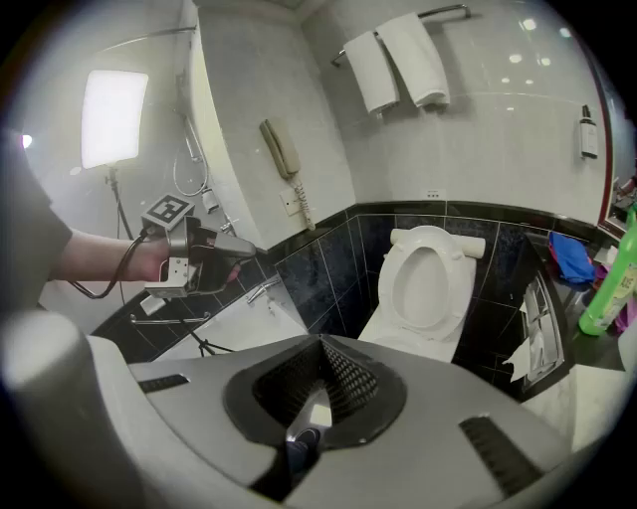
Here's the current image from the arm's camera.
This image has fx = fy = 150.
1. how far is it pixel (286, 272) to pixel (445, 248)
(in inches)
22.7 in
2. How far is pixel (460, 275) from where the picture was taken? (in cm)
38.0 cm
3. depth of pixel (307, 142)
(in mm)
538 mm
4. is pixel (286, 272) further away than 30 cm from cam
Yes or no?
Yes
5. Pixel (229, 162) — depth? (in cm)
38.5 cm
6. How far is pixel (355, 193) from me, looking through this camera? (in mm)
789 mm
